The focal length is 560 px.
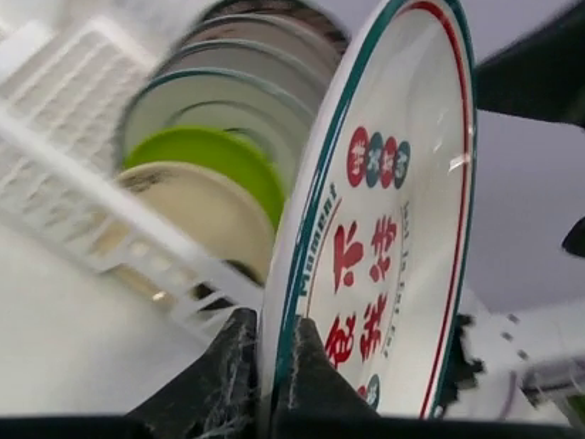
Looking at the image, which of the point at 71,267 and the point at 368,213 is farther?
the point at 71,267

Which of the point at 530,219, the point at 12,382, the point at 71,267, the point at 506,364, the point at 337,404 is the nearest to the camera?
the point at 337,404

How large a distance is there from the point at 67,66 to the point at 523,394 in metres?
0.74

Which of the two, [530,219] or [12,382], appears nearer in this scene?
[12,382]

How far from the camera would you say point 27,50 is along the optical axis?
50.0cm

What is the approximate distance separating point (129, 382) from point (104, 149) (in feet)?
0.73

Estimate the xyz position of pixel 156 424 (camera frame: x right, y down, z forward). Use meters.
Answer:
(-0.018, 0.028, 0.074)

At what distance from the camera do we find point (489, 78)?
0.759 ft

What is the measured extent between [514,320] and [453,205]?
32.7 cm

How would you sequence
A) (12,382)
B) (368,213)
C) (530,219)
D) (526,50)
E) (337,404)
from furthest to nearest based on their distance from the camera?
(530,219) > (12,382) > (526,50) > (368,213) > (337,404)

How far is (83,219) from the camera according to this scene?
0.44 meters

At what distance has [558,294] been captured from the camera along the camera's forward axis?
798 millimetres

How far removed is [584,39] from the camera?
22.8 centimetres

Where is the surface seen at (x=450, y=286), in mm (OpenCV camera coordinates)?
(74, 31, 259)

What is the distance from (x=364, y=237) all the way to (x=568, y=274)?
2.290 feet

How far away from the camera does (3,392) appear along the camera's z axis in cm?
39.7

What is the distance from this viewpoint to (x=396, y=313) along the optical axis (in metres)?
0.23

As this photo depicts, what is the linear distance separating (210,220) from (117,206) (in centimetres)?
9.6

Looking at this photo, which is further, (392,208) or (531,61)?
(531,61)

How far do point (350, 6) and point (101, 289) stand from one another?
0.51 m

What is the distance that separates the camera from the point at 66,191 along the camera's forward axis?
0.42m

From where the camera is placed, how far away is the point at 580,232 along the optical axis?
172mm

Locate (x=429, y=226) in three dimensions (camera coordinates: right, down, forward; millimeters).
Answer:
(59, 3, 241)
